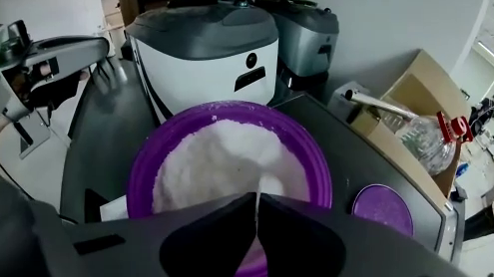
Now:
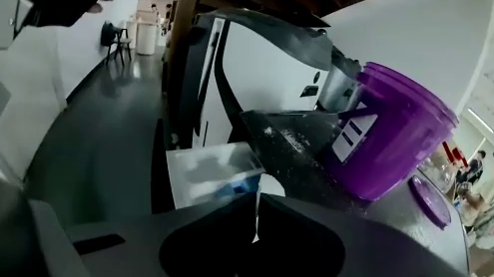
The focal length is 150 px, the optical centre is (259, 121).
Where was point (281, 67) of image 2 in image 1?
[190, 75]
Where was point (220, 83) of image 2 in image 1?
[156, 100]
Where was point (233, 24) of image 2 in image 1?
[137, 41]
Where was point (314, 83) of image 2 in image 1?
[251, 67]
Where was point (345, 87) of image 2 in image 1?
[319, 43]
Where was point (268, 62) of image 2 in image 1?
[176, 74]
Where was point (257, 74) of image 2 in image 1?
[174, 88]
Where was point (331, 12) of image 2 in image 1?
out of view
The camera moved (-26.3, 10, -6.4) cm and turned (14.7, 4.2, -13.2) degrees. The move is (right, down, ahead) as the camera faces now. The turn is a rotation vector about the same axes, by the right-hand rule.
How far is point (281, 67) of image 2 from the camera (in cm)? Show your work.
Match in image 1: (190, 75)
Lens distortion: too large to triangulate
Estimated depth ≈ 45.4 cm
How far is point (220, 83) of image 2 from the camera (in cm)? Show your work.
Match in image 1: (156, 100)
Lens distortion: too large to triangulate
Estimated depth ≈ 55.5 cm
